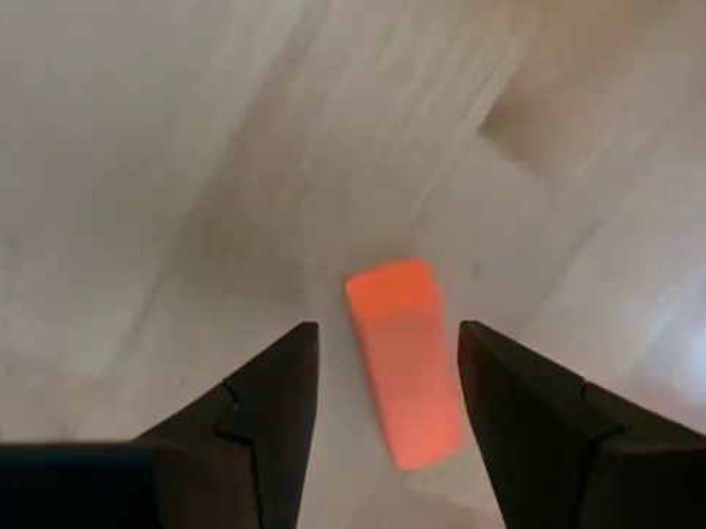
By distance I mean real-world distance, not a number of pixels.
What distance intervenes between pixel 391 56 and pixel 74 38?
0.060 m

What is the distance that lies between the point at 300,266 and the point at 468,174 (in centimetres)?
4.5

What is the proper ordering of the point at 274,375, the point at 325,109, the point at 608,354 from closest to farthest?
the point at 274,375, the point at 325,109, the point at 608,354

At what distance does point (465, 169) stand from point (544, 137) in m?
0.021

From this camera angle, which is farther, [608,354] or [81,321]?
[608,354]

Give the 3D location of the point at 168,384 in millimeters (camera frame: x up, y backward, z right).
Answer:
(-30, -118, -46)

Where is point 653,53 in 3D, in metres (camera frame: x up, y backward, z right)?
(0.050, -0.112, 0.071)

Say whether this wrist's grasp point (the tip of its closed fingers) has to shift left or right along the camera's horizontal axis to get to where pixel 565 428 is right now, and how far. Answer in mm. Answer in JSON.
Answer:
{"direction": "right", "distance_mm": 19}

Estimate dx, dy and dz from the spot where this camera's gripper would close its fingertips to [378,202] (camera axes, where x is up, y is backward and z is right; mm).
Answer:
(32, -1, -4)

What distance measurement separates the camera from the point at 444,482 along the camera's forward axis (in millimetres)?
154

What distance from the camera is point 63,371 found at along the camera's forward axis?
11.0 centimetres

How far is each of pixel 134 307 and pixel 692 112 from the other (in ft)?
0.474

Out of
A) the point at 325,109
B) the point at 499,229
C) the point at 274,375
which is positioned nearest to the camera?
the point at 274,375

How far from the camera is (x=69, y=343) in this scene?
0.108m

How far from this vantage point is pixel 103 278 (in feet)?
0.340

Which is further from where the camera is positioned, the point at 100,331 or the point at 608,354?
the point at 608,354

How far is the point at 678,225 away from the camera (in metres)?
0.134

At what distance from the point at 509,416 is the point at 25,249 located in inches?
3.93

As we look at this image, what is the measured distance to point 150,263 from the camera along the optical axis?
10.5 cm

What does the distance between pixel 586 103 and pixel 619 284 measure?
0.055m

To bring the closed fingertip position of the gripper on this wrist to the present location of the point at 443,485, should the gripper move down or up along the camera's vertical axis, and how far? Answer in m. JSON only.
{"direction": "down", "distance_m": 0.054}

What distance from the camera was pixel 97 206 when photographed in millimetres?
98

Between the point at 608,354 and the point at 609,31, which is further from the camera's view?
the point at 608,354

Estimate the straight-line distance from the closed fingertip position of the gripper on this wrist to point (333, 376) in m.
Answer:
0.026

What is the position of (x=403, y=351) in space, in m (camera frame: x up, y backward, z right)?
(-0.023, -0.128, 0.013)

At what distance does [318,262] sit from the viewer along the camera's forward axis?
113 mm

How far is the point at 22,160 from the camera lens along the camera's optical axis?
91mm
